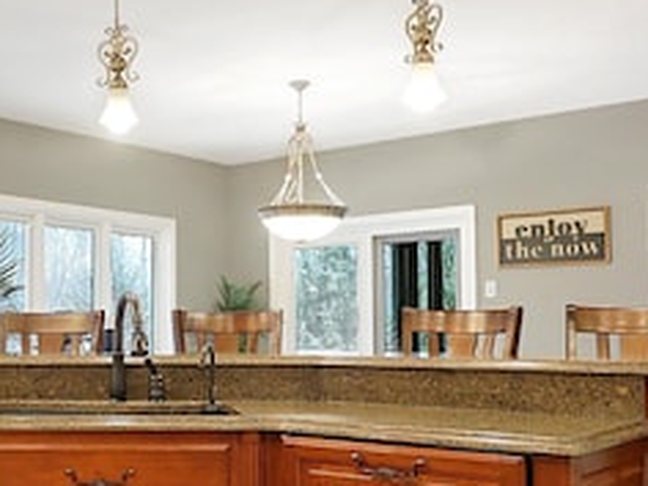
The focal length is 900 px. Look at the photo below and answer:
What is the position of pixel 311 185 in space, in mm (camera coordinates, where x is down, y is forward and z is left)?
(-467, 7794, 142)

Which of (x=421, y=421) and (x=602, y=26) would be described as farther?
(x=602, y=26)

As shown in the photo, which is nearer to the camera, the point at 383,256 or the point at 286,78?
the point at 286,78

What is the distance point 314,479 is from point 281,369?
70cm

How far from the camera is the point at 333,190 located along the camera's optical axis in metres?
7.89

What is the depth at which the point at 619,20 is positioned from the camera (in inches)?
200

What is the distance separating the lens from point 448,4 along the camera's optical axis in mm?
4650

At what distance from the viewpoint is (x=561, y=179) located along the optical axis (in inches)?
275

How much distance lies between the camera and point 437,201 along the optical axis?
7411mm

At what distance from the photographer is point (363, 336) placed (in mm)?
7895

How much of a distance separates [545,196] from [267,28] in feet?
9.73

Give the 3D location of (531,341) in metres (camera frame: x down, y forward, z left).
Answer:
(0.74, 7.03, -1.43)

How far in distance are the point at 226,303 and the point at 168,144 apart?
156 cm

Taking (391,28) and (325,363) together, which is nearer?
(325,363)

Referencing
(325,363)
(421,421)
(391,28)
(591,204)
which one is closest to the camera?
(421,421)

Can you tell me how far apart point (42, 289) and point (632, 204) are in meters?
4.09

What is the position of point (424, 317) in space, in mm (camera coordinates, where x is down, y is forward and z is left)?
(289, 3601, -355)

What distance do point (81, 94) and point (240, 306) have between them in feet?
9.38

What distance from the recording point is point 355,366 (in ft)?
9.26

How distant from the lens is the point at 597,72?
6.02 m

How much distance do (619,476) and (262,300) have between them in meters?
6.05

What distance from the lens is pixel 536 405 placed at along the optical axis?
257 cm

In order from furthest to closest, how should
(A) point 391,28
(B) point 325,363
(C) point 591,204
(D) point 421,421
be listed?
(C) point 591,204 > (A) point 391,28 > (B) point 325,363 > (D) point 421,421
